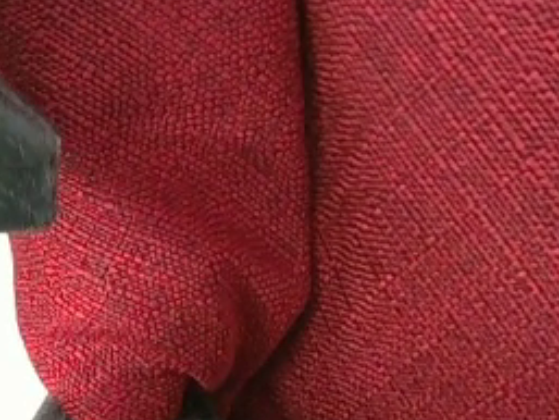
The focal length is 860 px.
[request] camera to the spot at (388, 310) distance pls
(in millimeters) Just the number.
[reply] 118
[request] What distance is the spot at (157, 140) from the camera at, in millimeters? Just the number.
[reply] 111
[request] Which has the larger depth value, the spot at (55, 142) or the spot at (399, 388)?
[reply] spot at (399, 388)
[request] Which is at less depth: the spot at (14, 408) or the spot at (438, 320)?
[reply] spot at (438, 320)
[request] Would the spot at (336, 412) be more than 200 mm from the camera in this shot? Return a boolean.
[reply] false
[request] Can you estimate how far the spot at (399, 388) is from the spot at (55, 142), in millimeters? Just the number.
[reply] 58
